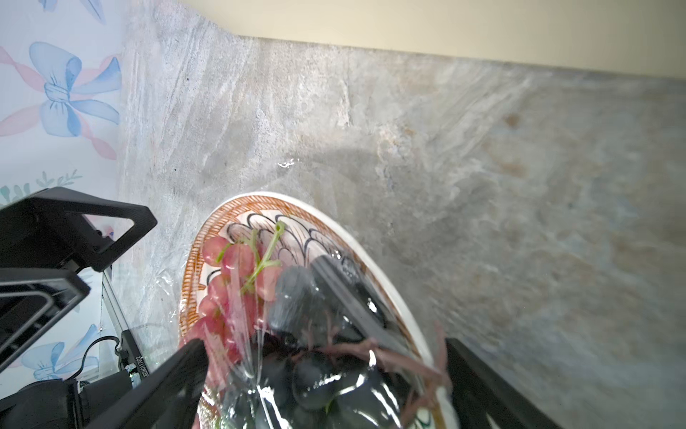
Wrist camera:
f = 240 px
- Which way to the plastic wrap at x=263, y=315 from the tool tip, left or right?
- Hmm, left.
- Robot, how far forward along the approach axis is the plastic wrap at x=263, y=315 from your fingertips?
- About 28 millimeters, forward only.
